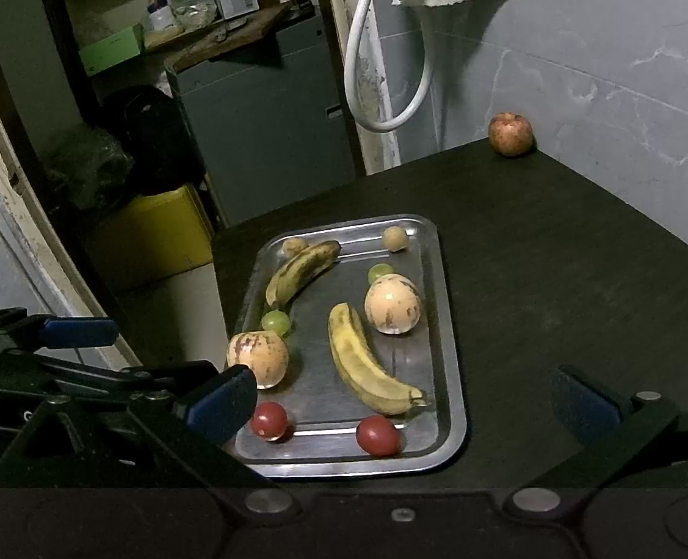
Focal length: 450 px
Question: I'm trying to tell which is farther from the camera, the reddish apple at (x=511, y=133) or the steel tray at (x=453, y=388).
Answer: the reddish apple

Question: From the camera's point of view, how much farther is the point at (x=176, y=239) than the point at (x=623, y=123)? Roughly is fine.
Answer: 138 centimetres

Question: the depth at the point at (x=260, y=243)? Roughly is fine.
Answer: 59 centimetres

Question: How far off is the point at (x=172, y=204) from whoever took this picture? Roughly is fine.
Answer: 171 centimetres

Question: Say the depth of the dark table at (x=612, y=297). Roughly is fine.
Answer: 39 centimetres

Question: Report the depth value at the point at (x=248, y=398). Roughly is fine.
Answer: 12 centimetres

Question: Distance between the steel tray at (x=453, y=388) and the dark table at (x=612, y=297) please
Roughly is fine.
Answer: 19 centimetres

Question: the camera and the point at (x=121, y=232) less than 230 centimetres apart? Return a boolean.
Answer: true

